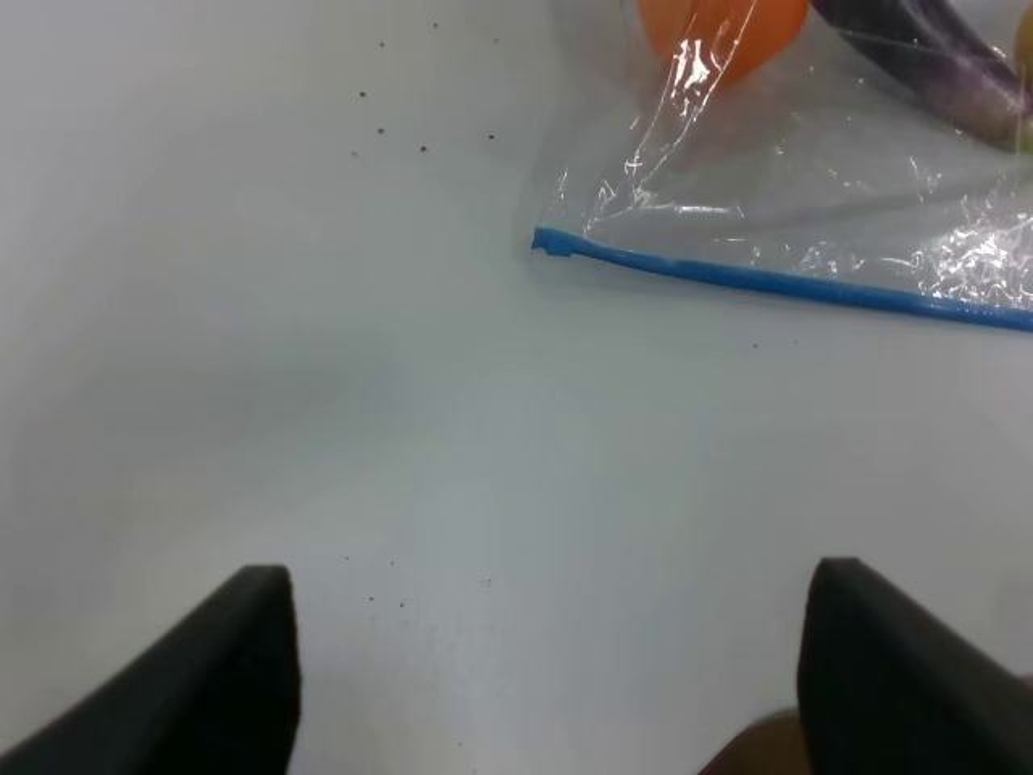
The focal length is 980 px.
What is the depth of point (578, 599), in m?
0.372
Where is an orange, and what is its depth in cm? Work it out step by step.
Position in the image: (736, 33)
Endpoints: (649, 42), (790, 42)
Apparent size = 790 − 649 = 141 px
Physical size ≈ 6.2 cm
Depth = focal length × physical size / apparent size = 980 × 6.2 / 141 = 43.1 cm
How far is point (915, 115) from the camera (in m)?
0.447
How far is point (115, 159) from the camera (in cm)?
43.9
